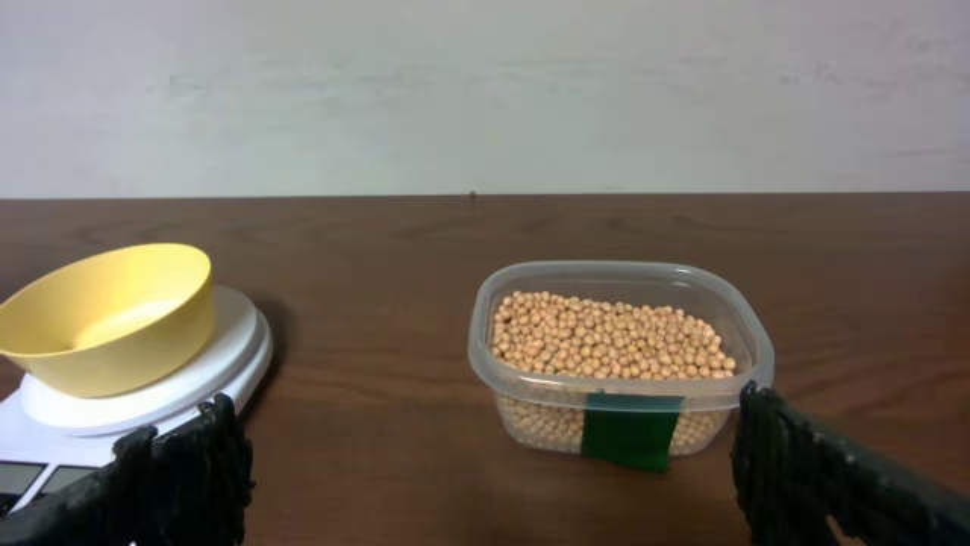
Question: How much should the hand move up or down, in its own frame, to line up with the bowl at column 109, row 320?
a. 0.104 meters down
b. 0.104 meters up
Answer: a

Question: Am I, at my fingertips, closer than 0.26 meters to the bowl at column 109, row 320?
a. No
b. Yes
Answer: a

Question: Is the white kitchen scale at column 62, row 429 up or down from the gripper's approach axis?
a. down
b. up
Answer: a

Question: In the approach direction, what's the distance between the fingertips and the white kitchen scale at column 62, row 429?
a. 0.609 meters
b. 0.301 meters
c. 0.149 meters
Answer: c

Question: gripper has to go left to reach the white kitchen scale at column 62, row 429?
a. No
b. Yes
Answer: b

